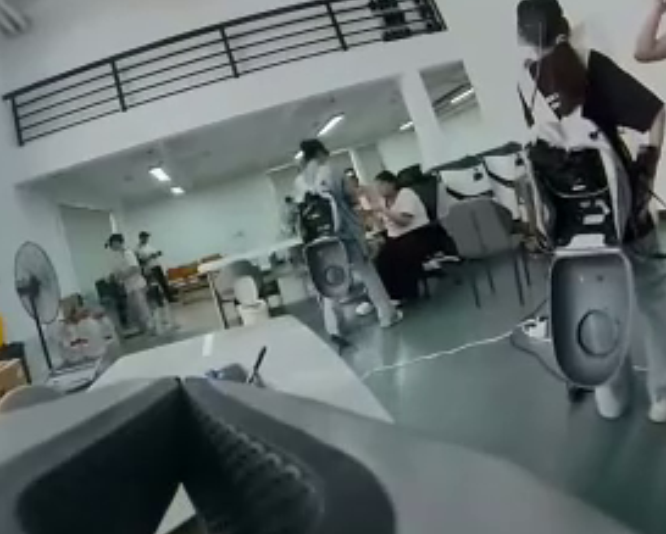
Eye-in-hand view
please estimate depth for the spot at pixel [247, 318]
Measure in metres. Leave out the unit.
2.99
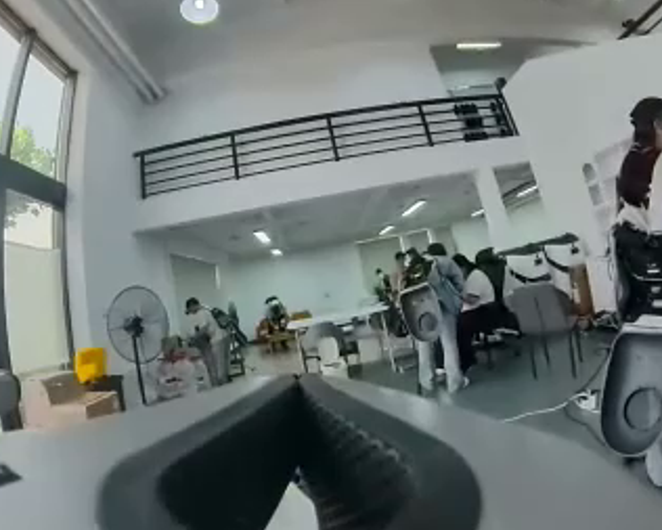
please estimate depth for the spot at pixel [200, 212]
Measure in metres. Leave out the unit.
4.12
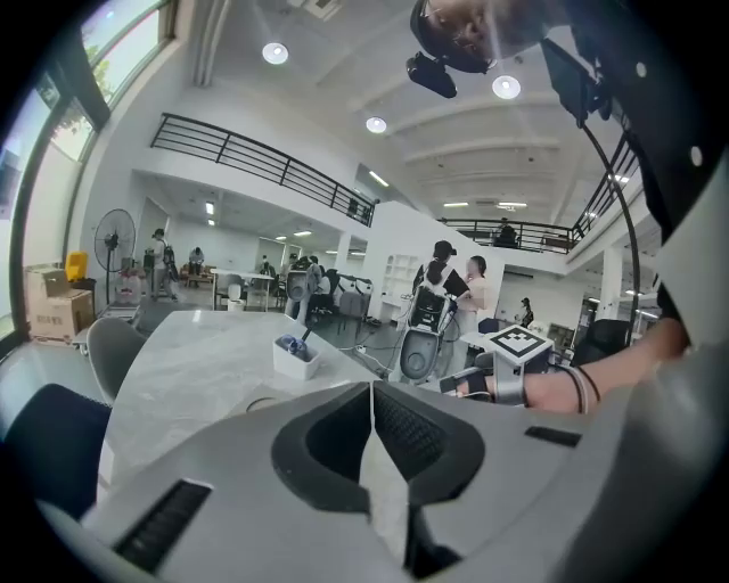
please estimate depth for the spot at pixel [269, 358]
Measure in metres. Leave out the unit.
0.49
